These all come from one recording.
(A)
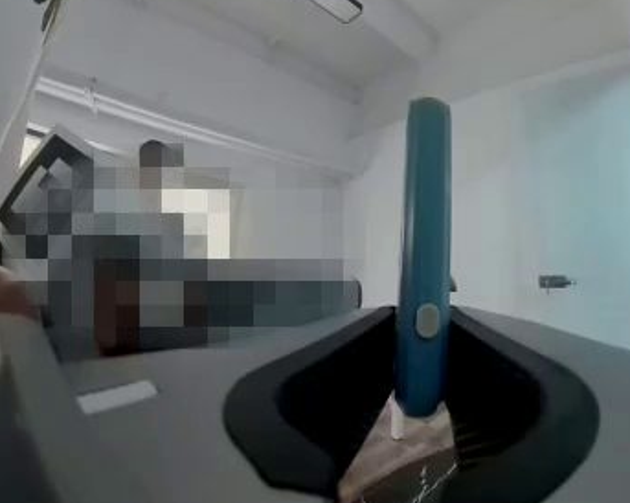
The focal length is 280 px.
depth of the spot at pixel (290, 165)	307 cm
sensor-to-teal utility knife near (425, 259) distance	9 cm
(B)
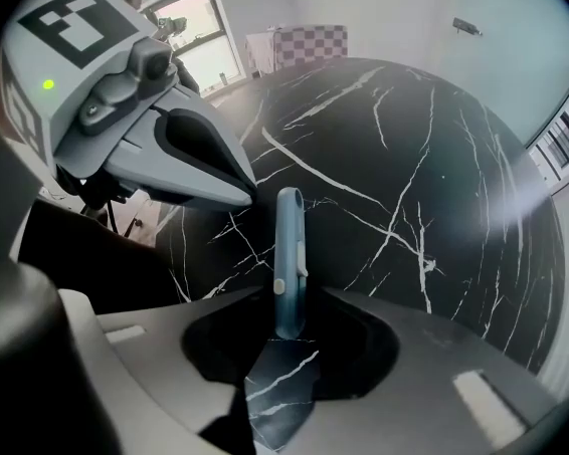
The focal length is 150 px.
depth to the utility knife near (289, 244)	11 cm
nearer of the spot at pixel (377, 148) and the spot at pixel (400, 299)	The spot at pixel (400, 299)
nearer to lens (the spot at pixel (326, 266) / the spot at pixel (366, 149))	The spot at pixel (326, 266)
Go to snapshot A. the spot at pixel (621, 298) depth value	93 cm
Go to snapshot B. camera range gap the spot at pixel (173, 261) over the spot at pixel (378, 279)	4 cm
